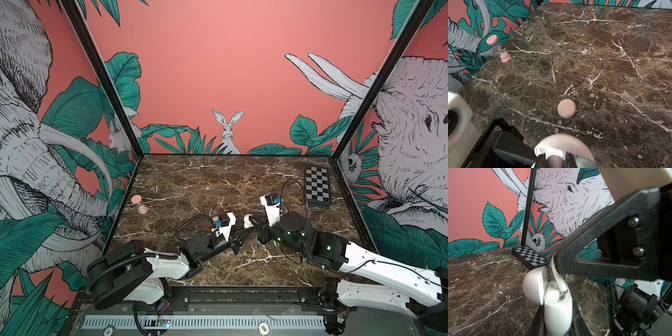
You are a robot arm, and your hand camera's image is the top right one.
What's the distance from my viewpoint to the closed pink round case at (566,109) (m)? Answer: 0.381 m.
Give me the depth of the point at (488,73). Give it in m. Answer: 0.586 m.
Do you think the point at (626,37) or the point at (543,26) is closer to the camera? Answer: The point at (626,37).
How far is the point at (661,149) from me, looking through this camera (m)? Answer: 0.300 m.
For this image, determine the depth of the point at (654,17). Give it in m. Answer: 0.490 m.
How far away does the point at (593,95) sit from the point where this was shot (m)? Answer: 0.402 m.
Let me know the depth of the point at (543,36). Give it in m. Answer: 0.611 m.
